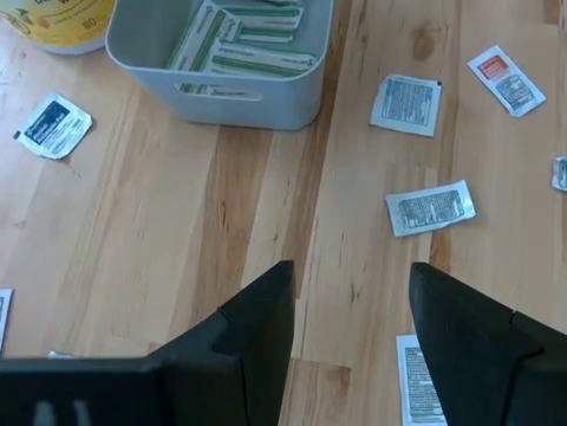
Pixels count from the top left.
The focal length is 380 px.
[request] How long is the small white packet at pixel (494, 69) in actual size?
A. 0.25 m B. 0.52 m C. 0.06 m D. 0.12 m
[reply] C. 0.06 m
